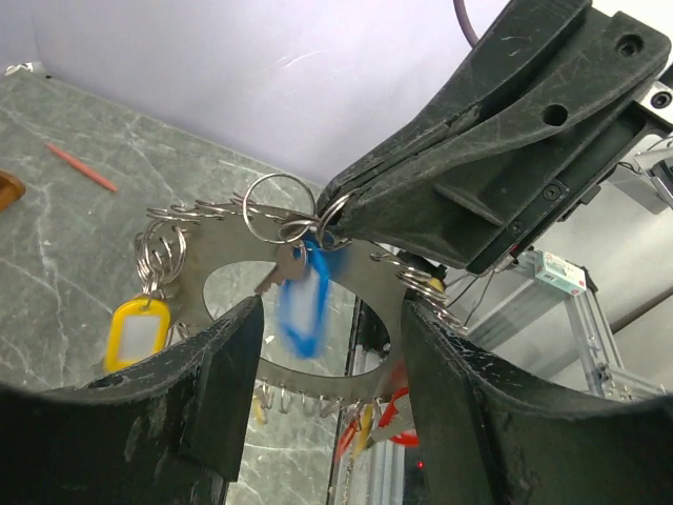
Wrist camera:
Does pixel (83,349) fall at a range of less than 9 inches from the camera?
no

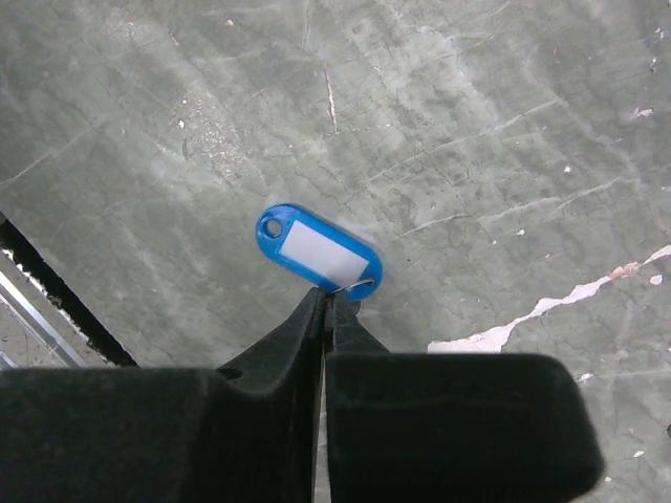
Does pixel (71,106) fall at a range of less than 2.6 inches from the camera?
no

